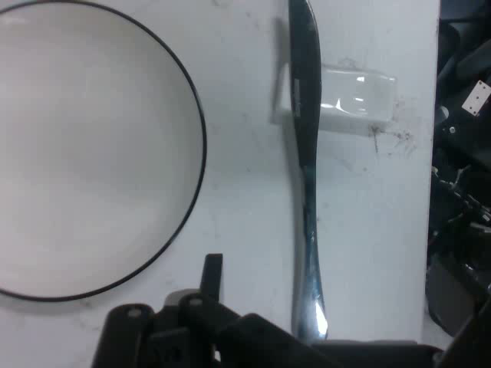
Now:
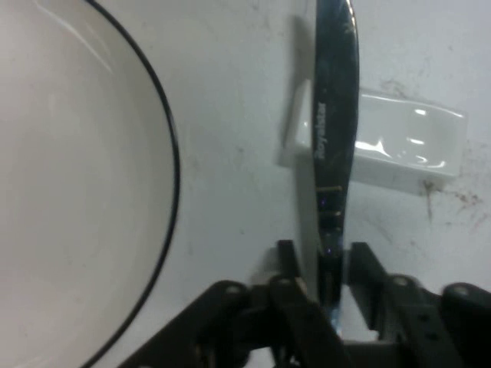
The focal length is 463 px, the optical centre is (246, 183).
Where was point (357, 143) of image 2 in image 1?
[322, 104]
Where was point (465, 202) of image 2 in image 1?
[400, 138]
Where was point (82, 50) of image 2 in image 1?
[133, 55]
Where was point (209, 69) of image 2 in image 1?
[219, 60]
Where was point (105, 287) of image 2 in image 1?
[164, 211]
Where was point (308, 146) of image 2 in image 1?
[289, 108]
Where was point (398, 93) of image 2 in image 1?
[351, 67]
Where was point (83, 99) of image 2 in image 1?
[136, 88]
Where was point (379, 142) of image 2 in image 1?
[338, 103]
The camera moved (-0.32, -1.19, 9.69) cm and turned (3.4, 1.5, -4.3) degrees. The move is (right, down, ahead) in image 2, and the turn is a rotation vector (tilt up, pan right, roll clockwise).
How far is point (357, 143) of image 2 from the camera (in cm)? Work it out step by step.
Match in image 1: (322, 104)
Lens distortion: small
Corrected for the turn = (322, 104) rotated by (-3.4, -1.5, 4.3) degrees = (314, 138)
Shift in x = 314 − 357 = -43 px
Pixels from centre = 314 − 246 = 68 px
Depth = (focal length × move right − pixels from centre × move ahead) ÷ shift = (463 × (-0.32) − 68 × 9.69) ÷ (-43) = (-148.16 − 658.92) ÷ (-43) = -807.08 ÷ (-43) = 18.8 cm
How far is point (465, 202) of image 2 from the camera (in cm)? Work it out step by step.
Match in image 1: (400, 138)
Lens distortion: small
Corrected for the turn = (400, 138) rotated by (-3.4, -1.5, 4.3) degrees = (388, 177)
Shift in x = 388 − 465 = -77 px
Pixels from centre = 388 − 246 = 142 px
Depth = (focal length × move right − pixels from centre × move ahead) ÷ shift = (463 × (-0.32) − 142 × 9.69) ÷ (-77) = (-148.16 − 1375.98) ÷ (-77) = -1524.14 ÷ (-77) = 19.8 cm
